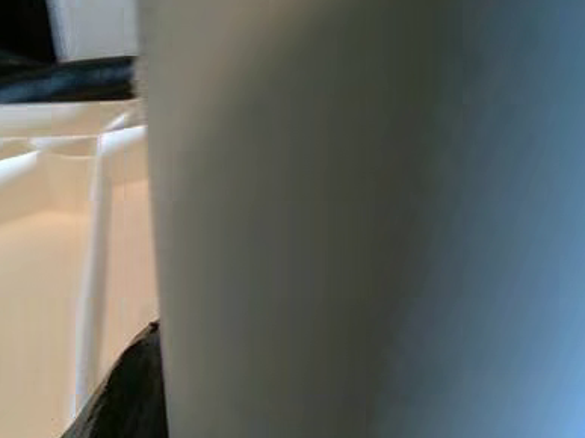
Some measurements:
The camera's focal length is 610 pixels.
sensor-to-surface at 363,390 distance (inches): 2.1
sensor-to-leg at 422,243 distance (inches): 1.9
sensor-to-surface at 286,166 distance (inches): 1.9
